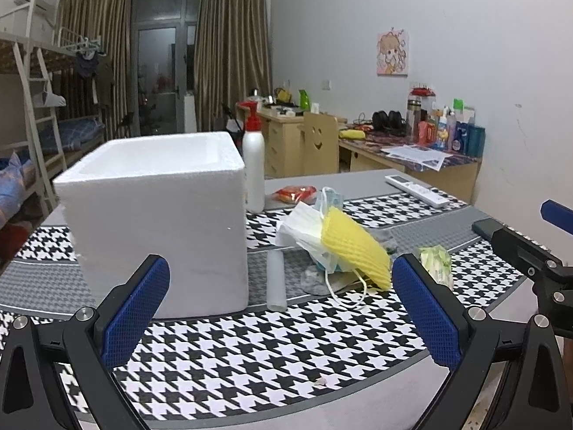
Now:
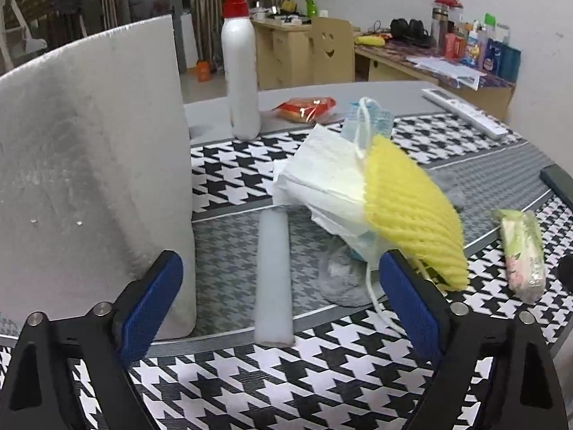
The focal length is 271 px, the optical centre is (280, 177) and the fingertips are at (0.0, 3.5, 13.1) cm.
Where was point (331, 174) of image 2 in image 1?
[307, 226]
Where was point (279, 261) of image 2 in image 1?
[278, 273]
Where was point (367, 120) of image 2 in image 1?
[325, 199]
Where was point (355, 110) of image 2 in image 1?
[320, 194]
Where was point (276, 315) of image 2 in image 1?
[277, 295]
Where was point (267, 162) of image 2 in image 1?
[269, 227]
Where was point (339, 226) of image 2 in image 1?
[310, 247]
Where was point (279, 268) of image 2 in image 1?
[279, 276]
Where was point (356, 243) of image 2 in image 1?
[319, 256]
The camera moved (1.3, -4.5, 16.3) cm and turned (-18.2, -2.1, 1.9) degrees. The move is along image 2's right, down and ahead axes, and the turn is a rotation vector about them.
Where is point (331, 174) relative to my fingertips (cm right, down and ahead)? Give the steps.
In image 1: (307, 226)
Lens distortion: small
With the camera's turn undone = (307, 226) rotated by (18.2, 2.1, -1.9) degrees = (317, 138)
Parallax in y = 138 - 174 = -36 px
Pixels from centre = 138 - 177 = -39 px
Depth = (focal length * move down - pixels from centre * move ahead) / parallax = (271 * (-4.5) - (-39) * 16.3) / (-36) = (-1219.5 - (-635.7)) / (-36) = -583.8 / (-36) = 16.2 cm
Right of the camera = (x - centre x) * depth / focal length = (331 - 280) * 16.2 / 271 = 3.0 cm
Down from the camera = (y - centre y) * depth / focal length = (174 - 177) * 16.2 / 271 = -0.2 cm
Offset = (right, down, depth) - fingertips = (3.0, -0.2, 16.2) - (0.0, 3.5, 13.1) = (3.0, -3.7, 3.1) cm
If I closed now, would that point be between the fingertips? no
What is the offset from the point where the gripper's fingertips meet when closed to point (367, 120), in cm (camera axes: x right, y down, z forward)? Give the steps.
In image 1: (325, 199)
Lens distortion: too large to triangulate
Depth by eye: about 16.3 cm
Right of the camera: about 5.5 cm
Down from the camera: about -3.6 cm
Offset = (right, down, depth) - fingertips = (5.5, -3.6, 16.3) - (0.0, 3.5, 13.1) = (5.5, -7.1, 3.2) cm
If I closed now, would that point be between the fingertips? no
